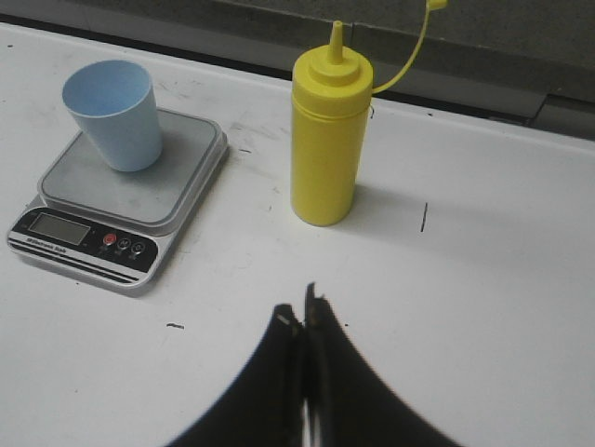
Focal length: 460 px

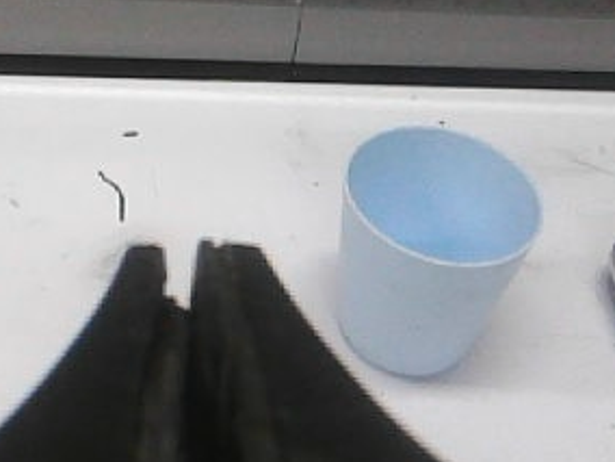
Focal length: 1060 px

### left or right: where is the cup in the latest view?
right

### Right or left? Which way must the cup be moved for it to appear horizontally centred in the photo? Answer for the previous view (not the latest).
right

